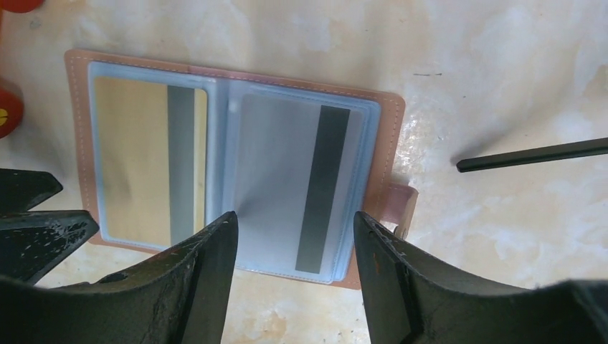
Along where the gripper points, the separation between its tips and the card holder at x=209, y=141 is 3.3 cm.
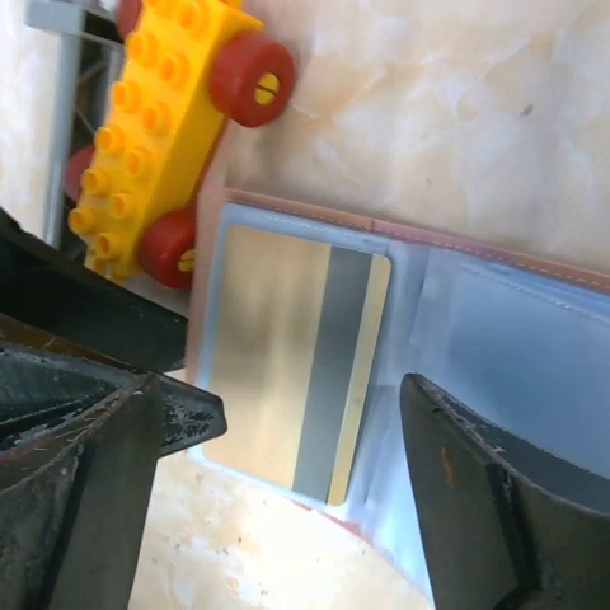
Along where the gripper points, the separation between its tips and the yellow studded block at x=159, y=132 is 7.4 cm.
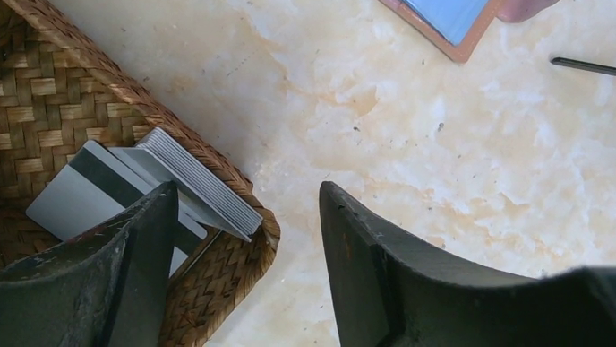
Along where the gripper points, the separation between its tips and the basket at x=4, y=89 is 6.7 cm.
